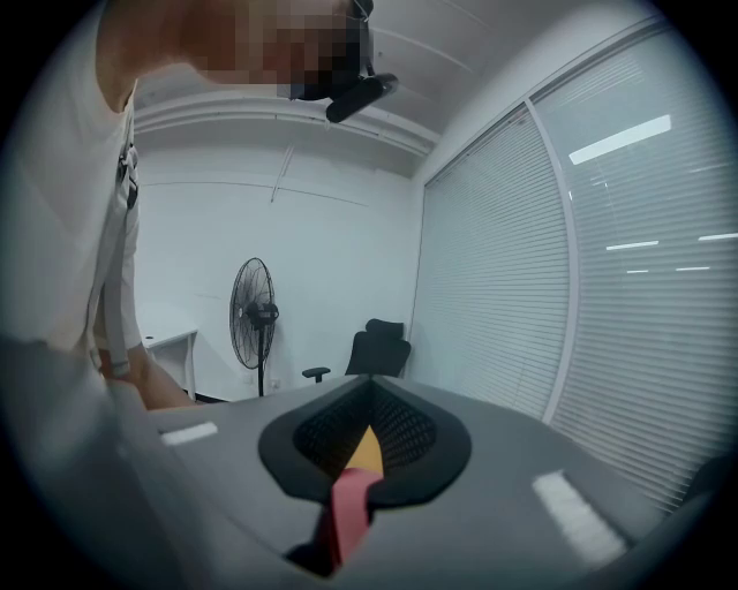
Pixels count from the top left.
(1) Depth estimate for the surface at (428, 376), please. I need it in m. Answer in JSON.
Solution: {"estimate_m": 1.11}
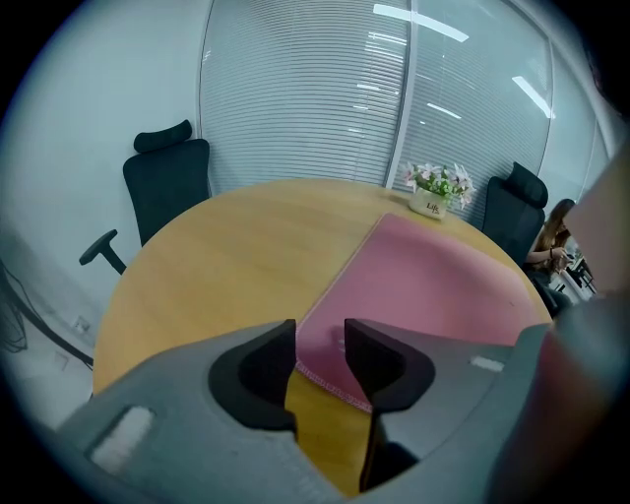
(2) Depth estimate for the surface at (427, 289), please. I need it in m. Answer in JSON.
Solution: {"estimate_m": 0.18}
